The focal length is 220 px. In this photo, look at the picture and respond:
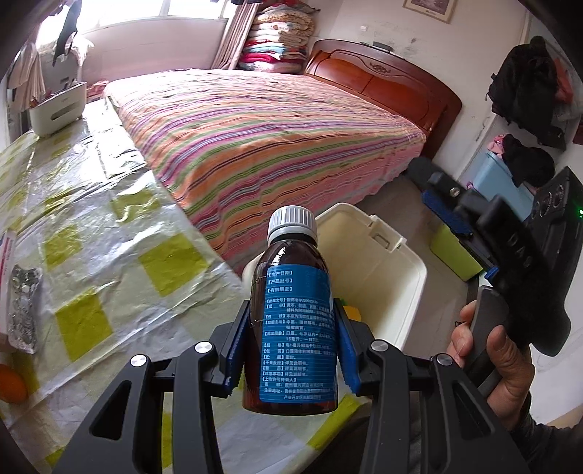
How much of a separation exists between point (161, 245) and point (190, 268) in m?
0.045

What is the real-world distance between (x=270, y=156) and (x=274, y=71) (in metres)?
2.278

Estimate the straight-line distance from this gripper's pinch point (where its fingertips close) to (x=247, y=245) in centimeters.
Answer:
37.0

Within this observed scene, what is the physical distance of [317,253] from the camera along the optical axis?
0.114 metres

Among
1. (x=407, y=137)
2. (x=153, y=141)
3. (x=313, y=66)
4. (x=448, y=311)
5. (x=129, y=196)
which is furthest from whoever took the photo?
(x=313, y=66)

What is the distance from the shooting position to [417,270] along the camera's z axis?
287 millimetres

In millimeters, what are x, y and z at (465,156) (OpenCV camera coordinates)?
(1589, -830, 1450)

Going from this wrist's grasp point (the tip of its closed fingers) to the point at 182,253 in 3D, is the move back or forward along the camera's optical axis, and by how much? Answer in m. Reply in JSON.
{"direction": "forward", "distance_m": 0.072}

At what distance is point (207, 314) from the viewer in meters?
0.171

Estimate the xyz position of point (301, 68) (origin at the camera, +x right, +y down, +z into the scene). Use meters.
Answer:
(0.112, -2.123, 2.020)

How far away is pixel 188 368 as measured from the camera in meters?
0.061

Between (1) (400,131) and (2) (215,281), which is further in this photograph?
(1) (400,131)

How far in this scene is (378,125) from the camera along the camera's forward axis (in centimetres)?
97.6

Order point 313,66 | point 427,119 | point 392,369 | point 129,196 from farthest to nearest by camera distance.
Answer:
point 313,66
point 427,119
point 129,196
point 392,369

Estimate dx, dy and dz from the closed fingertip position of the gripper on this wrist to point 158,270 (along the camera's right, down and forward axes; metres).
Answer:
(-0.124, -0.013, 0.052)

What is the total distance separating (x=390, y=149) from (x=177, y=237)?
3.406 ft

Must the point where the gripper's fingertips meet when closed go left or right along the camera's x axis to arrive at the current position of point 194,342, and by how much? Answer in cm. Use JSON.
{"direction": "left", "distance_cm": 7.6}

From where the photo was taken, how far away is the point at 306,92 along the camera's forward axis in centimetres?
109.0

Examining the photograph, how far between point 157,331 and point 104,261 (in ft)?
0.323

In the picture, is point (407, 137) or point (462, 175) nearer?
point (462, 175)

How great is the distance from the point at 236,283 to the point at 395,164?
1279 millimetres

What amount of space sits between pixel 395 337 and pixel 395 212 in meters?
1.279

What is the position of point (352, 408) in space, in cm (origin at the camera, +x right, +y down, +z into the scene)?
(5.0, 13.2, 14.4)

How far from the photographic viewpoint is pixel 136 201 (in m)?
0.227

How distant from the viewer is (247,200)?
0.403 metres

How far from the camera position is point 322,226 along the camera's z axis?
29.5 cm

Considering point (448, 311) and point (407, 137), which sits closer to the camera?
point (448, 311)
